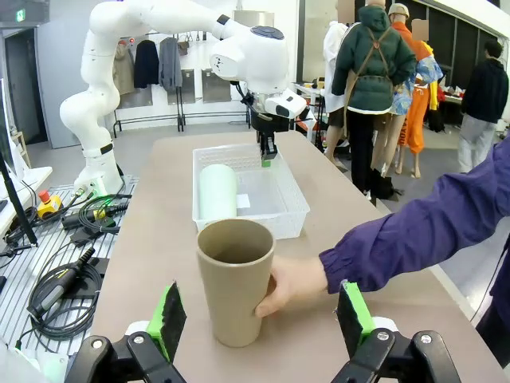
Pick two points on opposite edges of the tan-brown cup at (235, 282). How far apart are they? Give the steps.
Real size ≈ 7.5 cm
Opposite edges: (201, 277), (267, 288)
Size in pixels = √((267 − 201)² + (288 − 277)²) = 67 px
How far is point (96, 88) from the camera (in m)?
0.783
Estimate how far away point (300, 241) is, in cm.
55.9
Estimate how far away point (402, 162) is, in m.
2.730
